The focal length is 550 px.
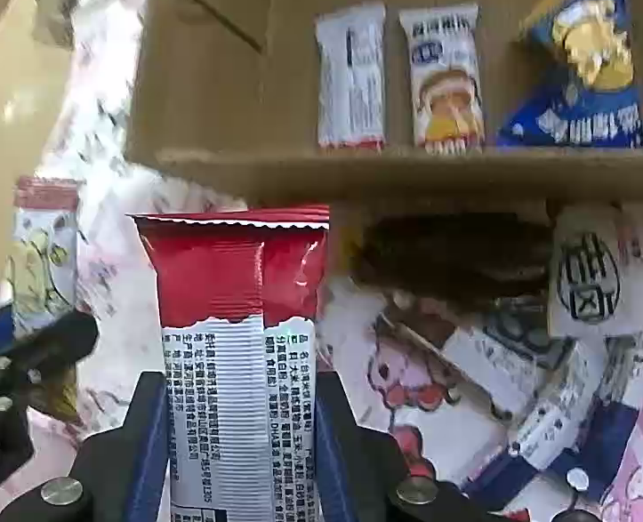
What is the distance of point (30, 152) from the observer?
48.72 inches

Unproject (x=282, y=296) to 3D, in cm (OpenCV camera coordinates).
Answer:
(-0.8, 0.7, 11.3)

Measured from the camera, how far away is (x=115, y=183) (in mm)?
338

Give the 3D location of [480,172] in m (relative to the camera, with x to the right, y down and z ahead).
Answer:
(0.055, -0.029, 0.181)

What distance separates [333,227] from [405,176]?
78 mm

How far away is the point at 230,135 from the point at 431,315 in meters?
0.14

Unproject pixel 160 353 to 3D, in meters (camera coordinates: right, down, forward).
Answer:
(-0.086, 0.050, 0.284)

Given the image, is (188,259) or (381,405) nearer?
(188,259)

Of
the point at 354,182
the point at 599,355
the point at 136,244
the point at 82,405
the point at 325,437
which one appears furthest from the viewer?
the point at 136,244

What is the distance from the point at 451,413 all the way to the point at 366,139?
13.4 cm

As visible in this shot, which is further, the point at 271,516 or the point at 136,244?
the point at 136,244

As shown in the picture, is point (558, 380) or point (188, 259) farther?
point (558, 380)

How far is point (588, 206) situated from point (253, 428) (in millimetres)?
181

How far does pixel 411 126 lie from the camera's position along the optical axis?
265 millimetres

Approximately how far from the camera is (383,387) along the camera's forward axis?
236 millimetres

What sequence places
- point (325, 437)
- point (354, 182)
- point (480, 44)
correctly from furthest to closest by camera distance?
point (480, 44), point (354, 182), point (325, 437)

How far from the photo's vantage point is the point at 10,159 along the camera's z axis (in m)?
1.27

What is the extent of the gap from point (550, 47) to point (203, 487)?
20.9 centimetres

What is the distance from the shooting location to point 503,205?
0.24 meters

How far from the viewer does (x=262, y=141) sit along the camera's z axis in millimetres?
302

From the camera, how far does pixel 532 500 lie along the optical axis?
0.19 meters

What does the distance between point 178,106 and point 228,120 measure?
4.1cm

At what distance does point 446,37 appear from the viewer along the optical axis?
0.824 ft
